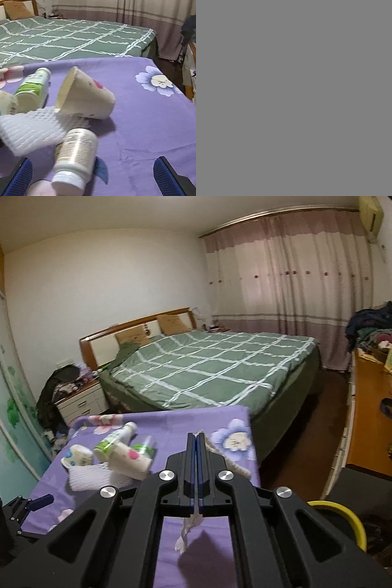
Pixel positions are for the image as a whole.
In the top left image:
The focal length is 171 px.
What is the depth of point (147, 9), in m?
2.365
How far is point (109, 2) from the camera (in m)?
2.556
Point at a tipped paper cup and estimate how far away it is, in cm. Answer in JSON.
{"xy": [84, 96], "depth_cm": 26.0}
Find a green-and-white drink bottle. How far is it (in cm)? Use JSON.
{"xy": [31, 85], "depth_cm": 30.1}
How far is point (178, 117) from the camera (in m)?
0.326
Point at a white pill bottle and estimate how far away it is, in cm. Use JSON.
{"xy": [75, 157], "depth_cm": 19.5}
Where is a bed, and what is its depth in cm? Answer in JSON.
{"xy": [51, 44], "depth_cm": 128.3}
